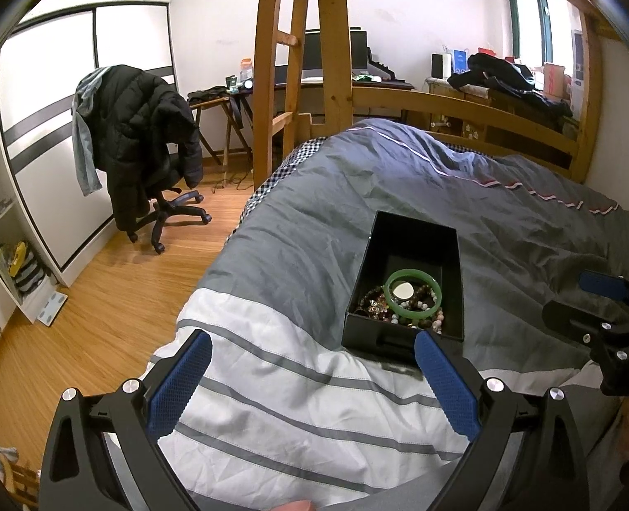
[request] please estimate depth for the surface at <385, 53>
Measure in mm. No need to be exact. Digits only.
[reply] 1442
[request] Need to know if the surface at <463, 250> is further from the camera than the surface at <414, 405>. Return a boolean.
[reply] true
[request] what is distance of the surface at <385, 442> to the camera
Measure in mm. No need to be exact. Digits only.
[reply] 174
